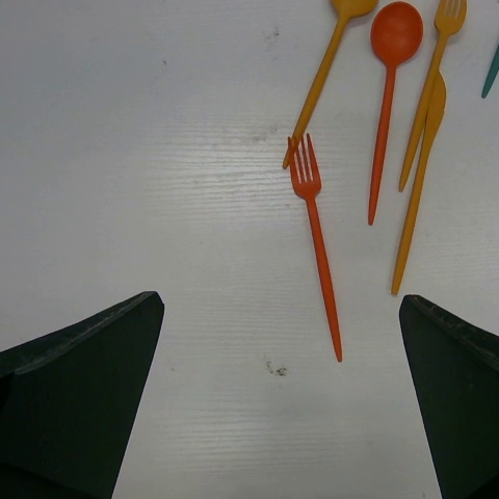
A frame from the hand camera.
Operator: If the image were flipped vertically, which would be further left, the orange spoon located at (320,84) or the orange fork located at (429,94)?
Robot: the orange spoon
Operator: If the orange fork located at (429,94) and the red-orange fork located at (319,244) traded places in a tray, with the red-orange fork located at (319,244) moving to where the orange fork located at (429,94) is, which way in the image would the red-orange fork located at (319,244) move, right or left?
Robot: right
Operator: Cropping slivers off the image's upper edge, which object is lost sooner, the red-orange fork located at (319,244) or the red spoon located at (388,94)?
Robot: the red spoon
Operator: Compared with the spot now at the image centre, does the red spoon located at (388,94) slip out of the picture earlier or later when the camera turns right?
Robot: later
